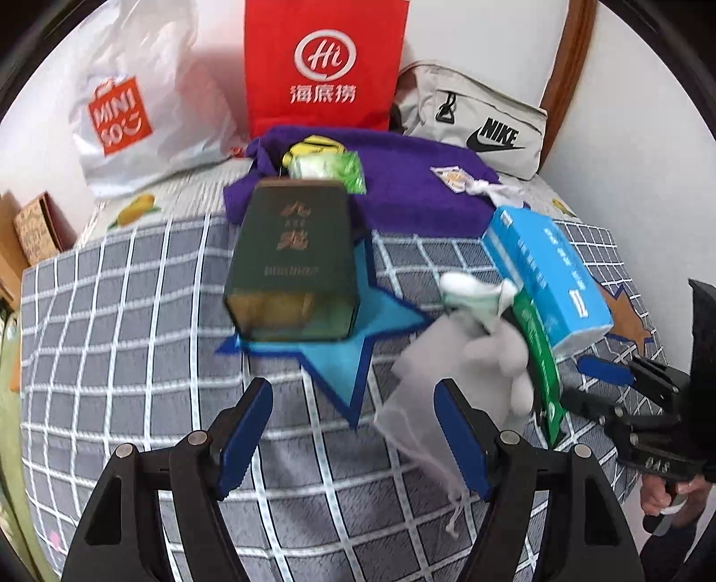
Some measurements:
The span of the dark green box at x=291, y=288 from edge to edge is 7.4 centimeters.
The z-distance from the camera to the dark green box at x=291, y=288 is 14.5 centimeters.
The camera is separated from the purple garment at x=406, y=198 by 24.7 centimeters.
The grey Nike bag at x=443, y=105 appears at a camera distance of 34.5 centimeters.
